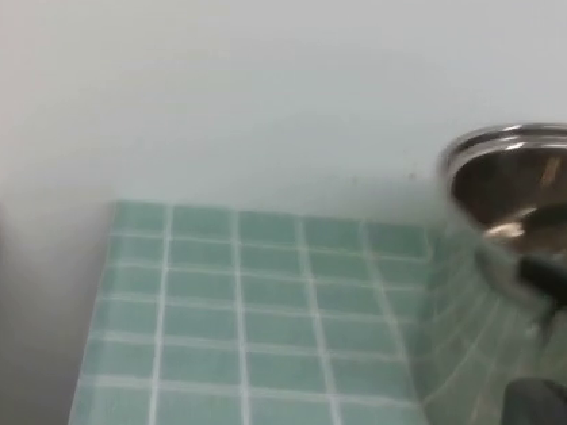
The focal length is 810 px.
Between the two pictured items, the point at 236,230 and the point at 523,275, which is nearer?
the point at 523,275

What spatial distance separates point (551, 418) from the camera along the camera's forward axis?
97mm

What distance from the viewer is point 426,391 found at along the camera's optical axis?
45.3 centimetres

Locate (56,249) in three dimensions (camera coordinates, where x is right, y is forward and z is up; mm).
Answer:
(-181, 642, -30)

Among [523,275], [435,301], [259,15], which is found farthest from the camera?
[259,15]

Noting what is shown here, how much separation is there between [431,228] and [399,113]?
102mm

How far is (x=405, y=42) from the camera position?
0.594 metres

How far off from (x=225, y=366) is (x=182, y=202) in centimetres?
19.8

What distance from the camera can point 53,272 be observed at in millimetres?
652

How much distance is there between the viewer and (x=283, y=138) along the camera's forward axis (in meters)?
0.618

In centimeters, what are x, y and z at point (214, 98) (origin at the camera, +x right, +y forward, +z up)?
(-5.1, 59.8, 8.4)

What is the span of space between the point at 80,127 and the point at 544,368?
0.374m

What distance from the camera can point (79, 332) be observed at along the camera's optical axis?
680 millimetres

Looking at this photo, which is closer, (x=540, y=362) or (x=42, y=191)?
(x=540, y=362)

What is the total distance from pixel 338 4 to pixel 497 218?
18.5 cm

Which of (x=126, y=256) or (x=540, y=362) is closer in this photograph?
(x=540, y=362)

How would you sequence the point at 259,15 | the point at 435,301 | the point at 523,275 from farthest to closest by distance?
the point at 259,15 → the point at 435,301 → the point at 523,275

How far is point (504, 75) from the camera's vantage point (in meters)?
0.611

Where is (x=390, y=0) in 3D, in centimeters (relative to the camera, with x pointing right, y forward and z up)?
(7.4, 57.9, 14.7)

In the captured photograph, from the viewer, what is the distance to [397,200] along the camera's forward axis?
651 millimetres

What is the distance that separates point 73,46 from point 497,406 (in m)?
0.368

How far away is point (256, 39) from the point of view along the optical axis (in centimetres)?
58.1

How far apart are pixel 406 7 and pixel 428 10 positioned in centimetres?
1.6
